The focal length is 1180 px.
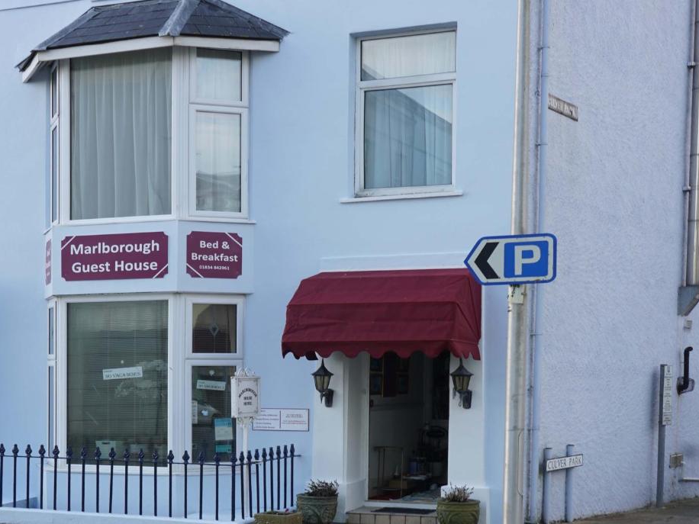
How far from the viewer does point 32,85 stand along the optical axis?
15202 mm

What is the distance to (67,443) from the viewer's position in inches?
557

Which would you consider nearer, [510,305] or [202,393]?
[510,305]

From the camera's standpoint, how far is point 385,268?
1308cm

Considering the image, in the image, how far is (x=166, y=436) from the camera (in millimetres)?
13606

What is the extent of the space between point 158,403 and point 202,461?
4.74ft

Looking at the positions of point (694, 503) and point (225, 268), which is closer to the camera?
point (225, 268)

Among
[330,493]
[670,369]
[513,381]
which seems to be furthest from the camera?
[670,369]

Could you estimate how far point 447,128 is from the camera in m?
13.2

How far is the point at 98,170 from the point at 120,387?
8.54ft

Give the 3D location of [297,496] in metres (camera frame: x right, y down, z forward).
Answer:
(-0.57, 2.55, 12.88)

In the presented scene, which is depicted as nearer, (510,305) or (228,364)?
(510,305)

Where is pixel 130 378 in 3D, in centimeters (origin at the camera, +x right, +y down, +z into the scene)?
(-256, 137, 1389)

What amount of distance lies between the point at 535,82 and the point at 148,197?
15.2 feet

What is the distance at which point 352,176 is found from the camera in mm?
13438

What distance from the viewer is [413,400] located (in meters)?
15.9

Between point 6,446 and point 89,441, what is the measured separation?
5.42ft

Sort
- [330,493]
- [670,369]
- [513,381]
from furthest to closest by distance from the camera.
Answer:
[670,369] > [330,493] > [513,381]

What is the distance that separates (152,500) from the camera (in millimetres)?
13624

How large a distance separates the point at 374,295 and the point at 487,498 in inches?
95.3

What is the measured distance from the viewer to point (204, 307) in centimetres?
1373

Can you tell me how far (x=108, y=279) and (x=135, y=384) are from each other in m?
1.26

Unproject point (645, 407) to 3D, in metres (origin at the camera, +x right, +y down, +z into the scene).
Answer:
(3.93, 1.93, 15.68)
